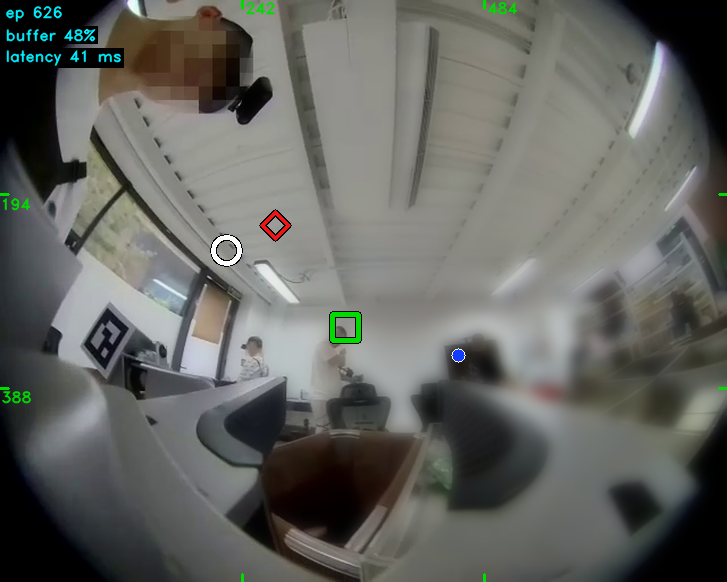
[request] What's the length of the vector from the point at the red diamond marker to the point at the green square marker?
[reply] Approximately 2.36 metres.
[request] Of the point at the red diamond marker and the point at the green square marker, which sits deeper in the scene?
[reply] The point at the green square marker.
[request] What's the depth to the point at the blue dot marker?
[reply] Approximately 2.79 metres.
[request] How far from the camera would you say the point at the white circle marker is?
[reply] Approximately 2.15 metres.
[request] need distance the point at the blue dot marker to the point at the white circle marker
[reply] Approximately 4.23 metres.
